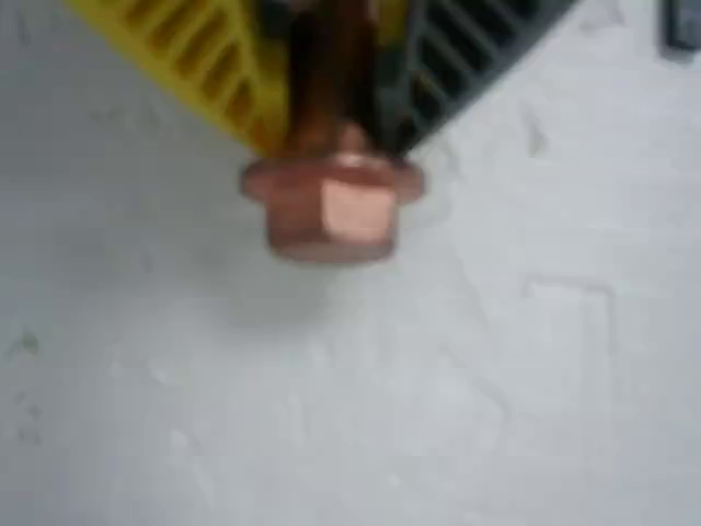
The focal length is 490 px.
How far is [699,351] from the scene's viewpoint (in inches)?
4.90

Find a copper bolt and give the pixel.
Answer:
(331, 214)

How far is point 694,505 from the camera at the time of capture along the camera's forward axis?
11.9cm
